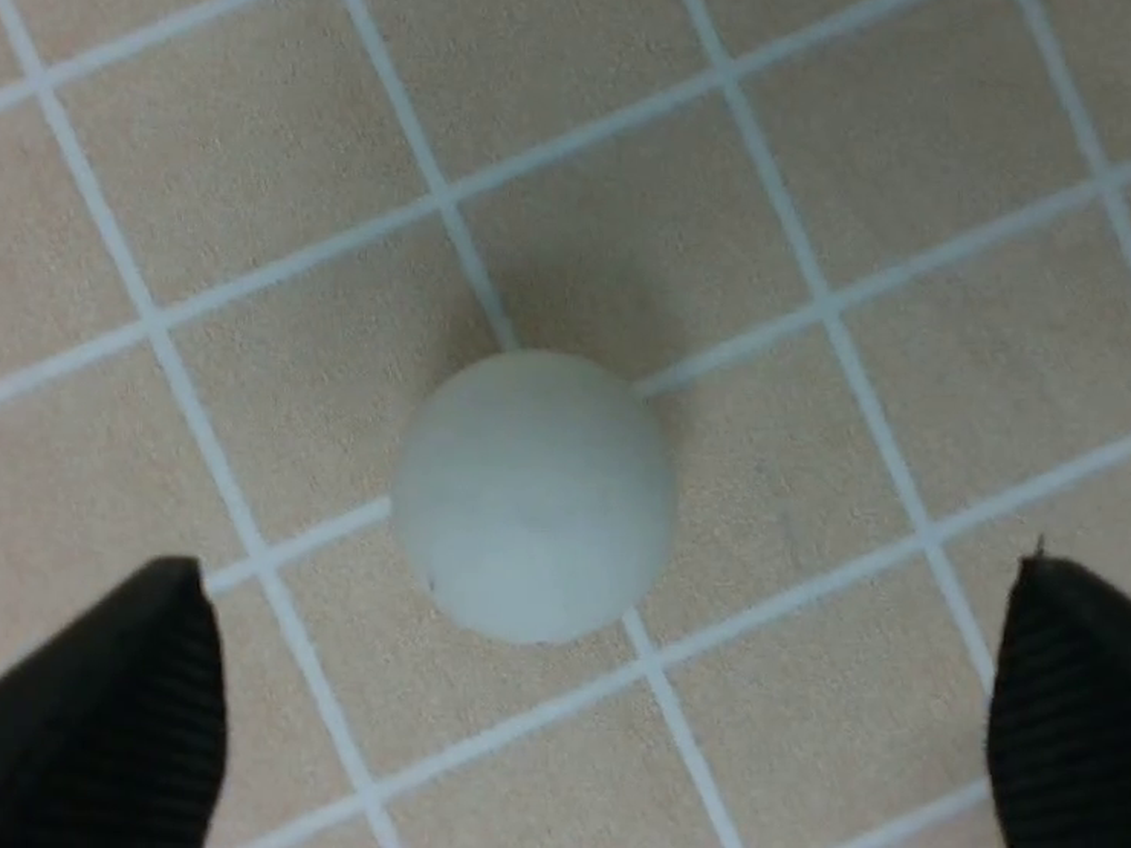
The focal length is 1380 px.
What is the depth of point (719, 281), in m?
0.215
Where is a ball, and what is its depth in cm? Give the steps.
Pixel: (532, 486)
Opposite edges: (534, 352), (534, 642)
Size in the image = 642 - 352 = 290 px
True size ≈ 3.8 cm
Distance = focal length × true size / size in the image = 1380 × 3.8 / 290 = 18.1 cm
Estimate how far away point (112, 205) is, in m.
0.209
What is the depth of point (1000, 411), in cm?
21.8
